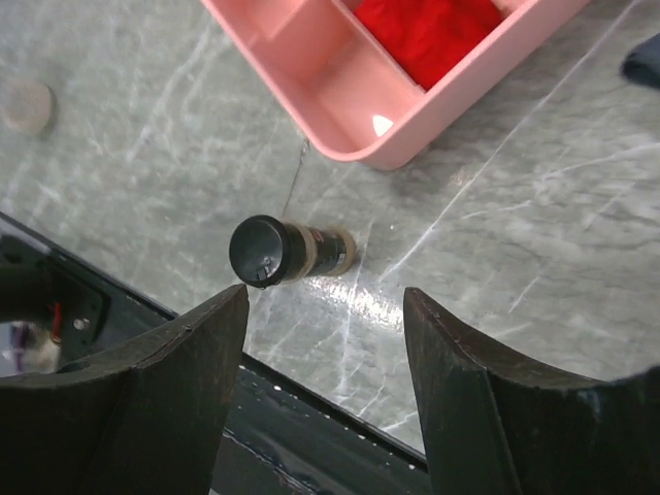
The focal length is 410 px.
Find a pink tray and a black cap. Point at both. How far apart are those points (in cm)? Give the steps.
Pink tray: pixel (358, 107), depth ≈ 31.3 cm
Black cap: pixel (260, 244), depth ≈ 22.3 cm
Gap in the image plane ≈ 12.1 cm
Depth gap = 31.3 - 22.3 = 9.0 cm
Total distance = √(gap in the image plane² + depth gap²) = √(12.1² + 9.0²) = 15.1 cm
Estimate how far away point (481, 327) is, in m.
0.278
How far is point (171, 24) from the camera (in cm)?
39.6
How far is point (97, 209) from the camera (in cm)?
43.3
